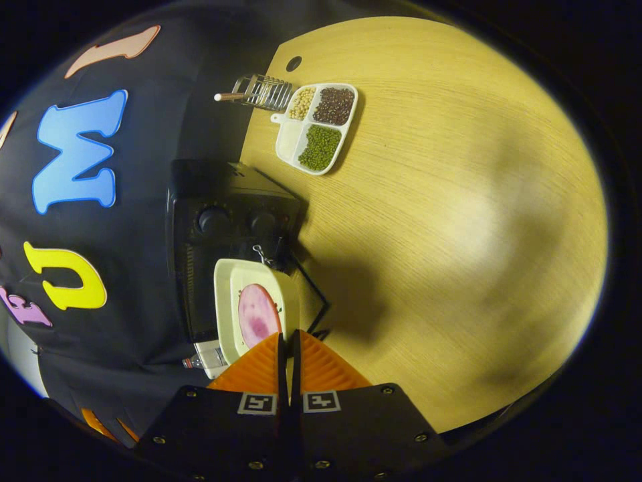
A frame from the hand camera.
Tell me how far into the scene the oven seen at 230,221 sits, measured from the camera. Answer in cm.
23.6 cm
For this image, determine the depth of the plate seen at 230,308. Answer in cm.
22.6 cm
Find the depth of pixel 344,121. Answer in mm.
222 mm
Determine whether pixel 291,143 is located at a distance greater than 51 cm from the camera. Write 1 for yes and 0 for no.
0
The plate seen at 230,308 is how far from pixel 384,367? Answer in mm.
215 mm
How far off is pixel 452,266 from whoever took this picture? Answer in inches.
6.6 in
